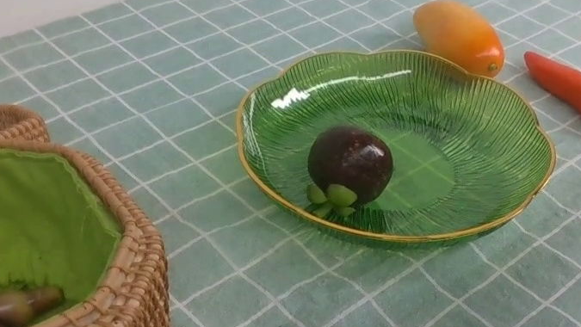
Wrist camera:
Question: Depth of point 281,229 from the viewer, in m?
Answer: 0.602 m

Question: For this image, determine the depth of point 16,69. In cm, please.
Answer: 77.8 cm

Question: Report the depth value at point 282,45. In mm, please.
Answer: 845 mm

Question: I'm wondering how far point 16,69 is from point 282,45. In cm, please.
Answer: 26.5 cm

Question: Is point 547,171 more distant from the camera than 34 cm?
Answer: yes

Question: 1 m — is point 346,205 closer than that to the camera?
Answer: yes

